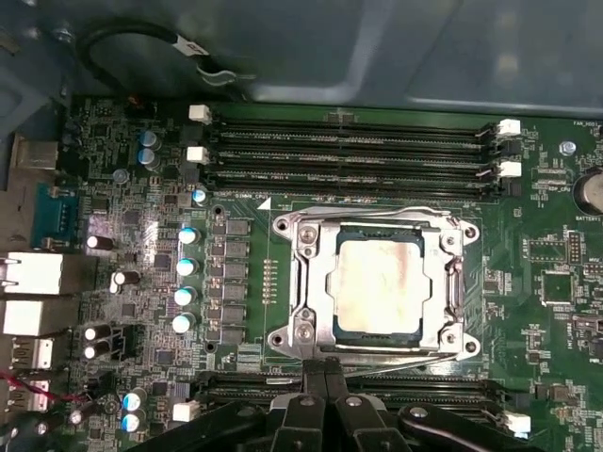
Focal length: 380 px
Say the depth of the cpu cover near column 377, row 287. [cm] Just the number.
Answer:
17.6
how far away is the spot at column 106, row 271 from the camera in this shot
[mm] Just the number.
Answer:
181
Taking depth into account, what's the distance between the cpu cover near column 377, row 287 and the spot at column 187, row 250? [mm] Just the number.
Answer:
93
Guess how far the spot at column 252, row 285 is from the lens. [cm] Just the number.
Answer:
18.2
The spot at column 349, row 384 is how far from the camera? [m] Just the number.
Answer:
0.175
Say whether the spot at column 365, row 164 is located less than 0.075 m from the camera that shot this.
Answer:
No.
